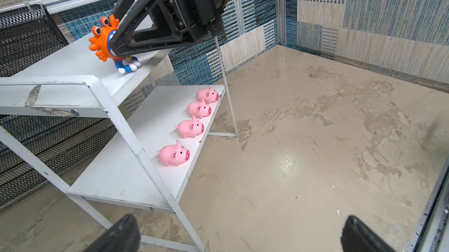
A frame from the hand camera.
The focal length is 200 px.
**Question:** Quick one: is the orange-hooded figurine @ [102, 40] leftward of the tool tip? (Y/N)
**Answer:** Y

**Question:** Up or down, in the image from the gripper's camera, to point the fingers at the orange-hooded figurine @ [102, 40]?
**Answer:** Up

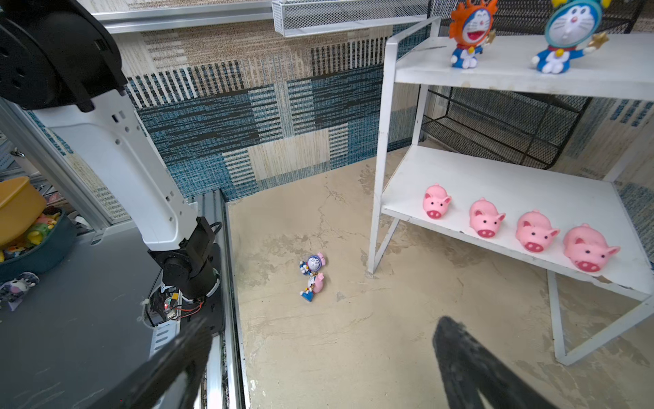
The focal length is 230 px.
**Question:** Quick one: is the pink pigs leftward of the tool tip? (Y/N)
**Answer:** N

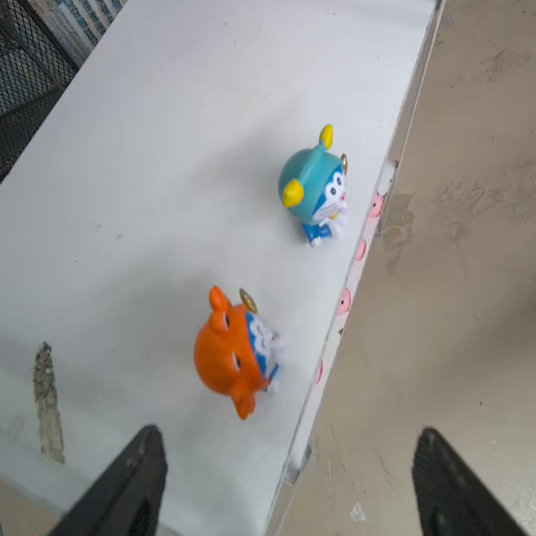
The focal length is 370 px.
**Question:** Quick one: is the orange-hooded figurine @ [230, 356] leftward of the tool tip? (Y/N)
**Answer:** Y

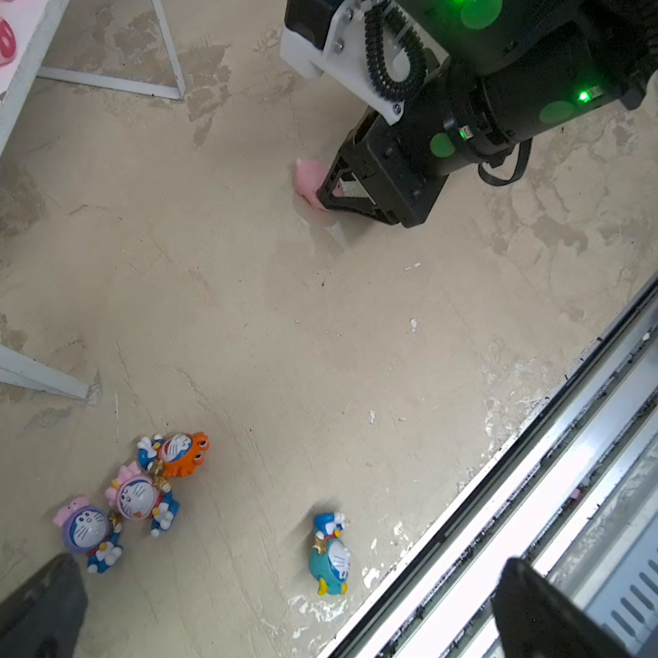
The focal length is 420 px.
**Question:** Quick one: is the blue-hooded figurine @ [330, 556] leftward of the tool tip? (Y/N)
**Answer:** N

